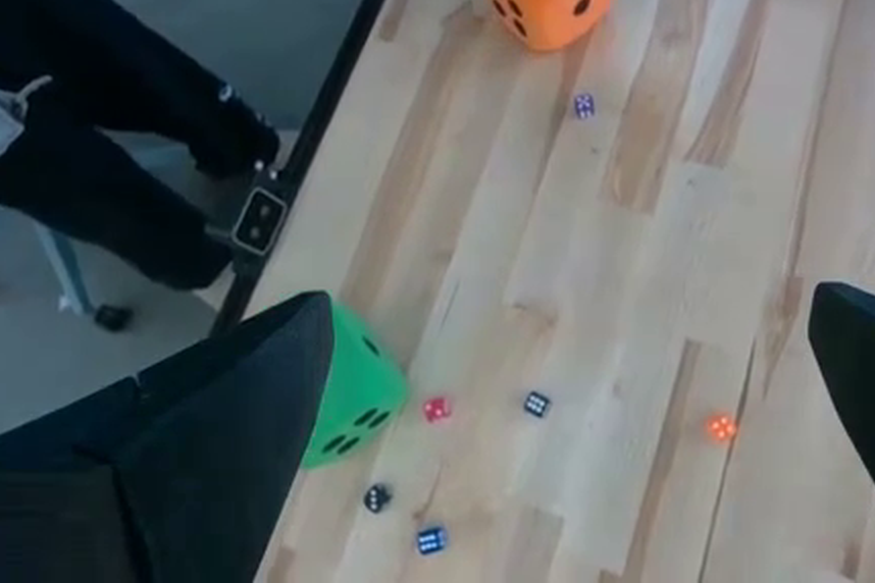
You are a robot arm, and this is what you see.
Were the wrist camera rolled upside down about its lens axis, would the bright green die at 362,398 show up to the left or right of the tiny purple die at 584,107? Answer in JSON.
=> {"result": "right"}
Which way in the image would the bright green die at 362,398 need to slide to cover the tiny purple die at 584,107, right or left? Answer in JSON.
=> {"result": "right"}
